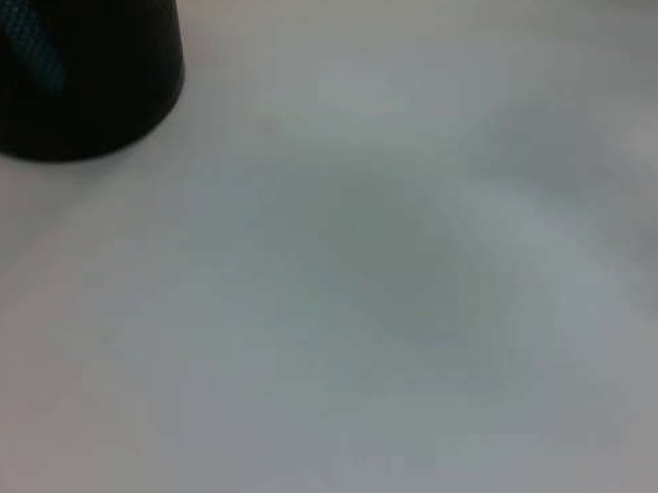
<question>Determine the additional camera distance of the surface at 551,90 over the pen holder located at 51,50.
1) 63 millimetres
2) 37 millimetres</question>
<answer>1</answer>
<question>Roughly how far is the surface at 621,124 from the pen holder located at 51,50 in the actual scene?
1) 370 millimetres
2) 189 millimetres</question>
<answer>2</answer>
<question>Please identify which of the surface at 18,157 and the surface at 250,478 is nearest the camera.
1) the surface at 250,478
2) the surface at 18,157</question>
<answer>1</answer>
